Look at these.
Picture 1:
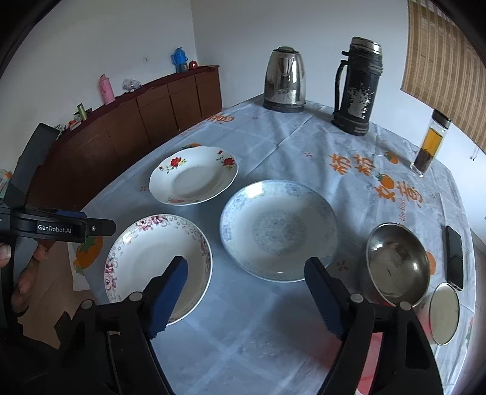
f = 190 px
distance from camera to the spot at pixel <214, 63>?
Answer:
195.6 centimetres
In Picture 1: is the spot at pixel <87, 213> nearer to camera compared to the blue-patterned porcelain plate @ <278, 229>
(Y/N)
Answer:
N
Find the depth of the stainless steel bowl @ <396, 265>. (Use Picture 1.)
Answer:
19.9 centimetres
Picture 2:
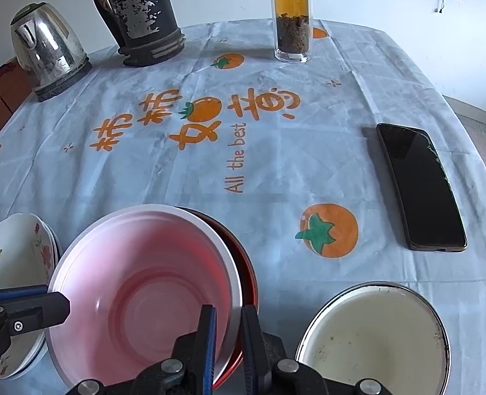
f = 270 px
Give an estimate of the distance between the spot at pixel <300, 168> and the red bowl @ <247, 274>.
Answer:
15.3 centimetres
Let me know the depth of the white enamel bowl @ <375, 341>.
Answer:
16.5 centimetres
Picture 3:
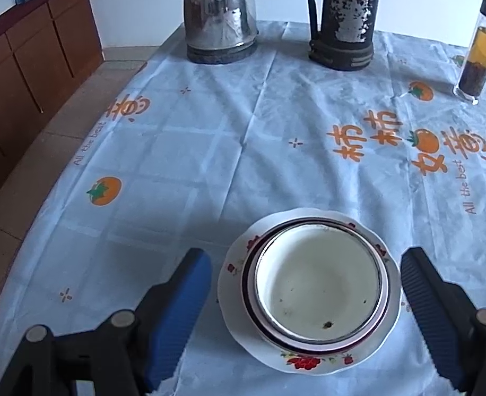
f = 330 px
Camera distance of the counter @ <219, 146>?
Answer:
48.6 centimetres
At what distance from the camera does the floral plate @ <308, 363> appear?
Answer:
25.8 centimetres
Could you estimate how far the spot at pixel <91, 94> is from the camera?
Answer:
206.4 centimetres
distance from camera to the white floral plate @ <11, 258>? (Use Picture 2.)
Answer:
21.4 centimetres
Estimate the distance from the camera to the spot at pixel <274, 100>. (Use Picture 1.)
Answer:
58.6 centimetres
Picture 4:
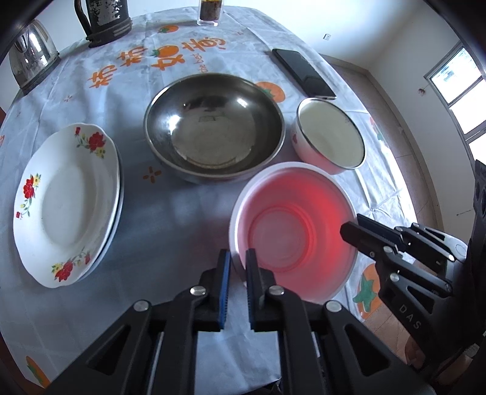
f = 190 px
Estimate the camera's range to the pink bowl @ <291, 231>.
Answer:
18.1 centimetres
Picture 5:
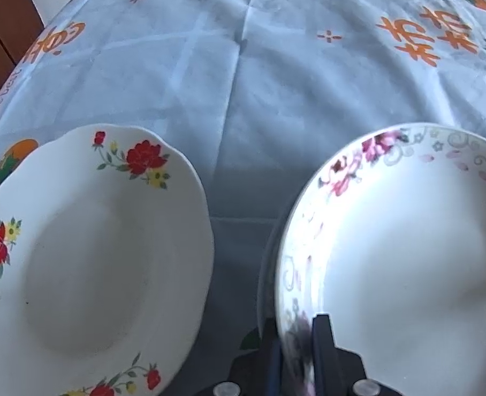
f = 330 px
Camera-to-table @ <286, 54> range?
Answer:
25.3 centimetres
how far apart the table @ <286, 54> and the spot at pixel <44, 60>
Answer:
27.7 centimetres
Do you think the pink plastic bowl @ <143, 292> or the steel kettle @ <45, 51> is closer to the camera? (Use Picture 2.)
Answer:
The pink plastic bowl
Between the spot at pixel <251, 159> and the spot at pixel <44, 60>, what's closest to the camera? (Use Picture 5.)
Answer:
The spot at pixel <251, 159>
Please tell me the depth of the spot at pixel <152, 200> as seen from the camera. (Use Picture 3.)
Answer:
43.8 centimetres
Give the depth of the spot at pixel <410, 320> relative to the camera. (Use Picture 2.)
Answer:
14.2 centimetres
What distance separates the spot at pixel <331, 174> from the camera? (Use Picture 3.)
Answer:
43.2 centimetres
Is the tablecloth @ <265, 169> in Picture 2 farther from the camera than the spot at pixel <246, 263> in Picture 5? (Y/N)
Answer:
Y
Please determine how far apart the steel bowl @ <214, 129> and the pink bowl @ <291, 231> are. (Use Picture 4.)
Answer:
13.2 centimetres
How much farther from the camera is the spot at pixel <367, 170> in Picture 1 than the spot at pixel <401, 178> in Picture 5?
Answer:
22.5 centimetres
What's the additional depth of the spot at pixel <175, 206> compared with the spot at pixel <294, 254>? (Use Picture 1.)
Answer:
7.2 centimetres
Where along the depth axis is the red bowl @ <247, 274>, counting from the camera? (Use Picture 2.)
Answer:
14.4 centimetres
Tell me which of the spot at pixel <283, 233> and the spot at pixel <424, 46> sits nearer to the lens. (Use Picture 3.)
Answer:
The spot at pixel <283, 233>
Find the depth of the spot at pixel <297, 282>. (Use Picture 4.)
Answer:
15.7 centimetres
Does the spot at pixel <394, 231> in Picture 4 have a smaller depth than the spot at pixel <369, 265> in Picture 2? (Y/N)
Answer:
Y
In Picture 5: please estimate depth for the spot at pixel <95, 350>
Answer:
15.4 centimetres
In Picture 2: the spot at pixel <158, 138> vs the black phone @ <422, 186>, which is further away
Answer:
The spot at pixel <158, 138>
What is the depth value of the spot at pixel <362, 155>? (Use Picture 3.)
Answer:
44.8 centimetres
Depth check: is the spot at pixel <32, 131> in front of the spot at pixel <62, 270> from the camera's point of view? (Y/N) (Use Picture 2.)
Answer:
N
